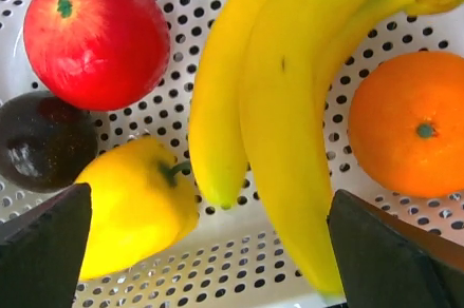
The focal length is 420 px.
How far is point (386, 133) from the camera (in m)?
0.206
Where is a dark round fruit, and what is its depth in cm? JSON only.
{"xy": [41, 139], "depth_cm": 24.2}
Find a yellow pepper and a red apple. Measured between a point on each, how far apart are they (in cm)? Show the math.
Yellow pepper: pixel (145, 207), depth ≈ 22.1 cm
Red apple: pixel (95, 29), depth ≈ 20.6 cm
Difference across the image ≈ 9.4 cm
Depth difference = 22.1 - 20.6 = 1.5 cm
Straight-line distance = √(difference across the image² + depth difference²) = √(9.4² + 1.5²) = 9.5 cm
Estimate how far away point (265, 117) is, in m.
0.173
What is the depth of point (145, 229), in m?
0.219
